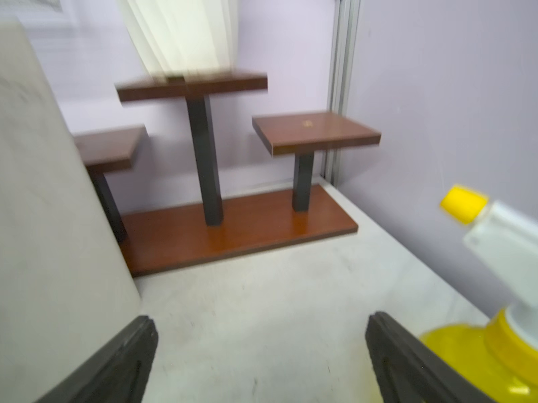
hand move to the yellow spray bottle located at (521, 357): right by 12.1 centimeters, down by 2.1 centimeters, forward by 0.1 centimeters
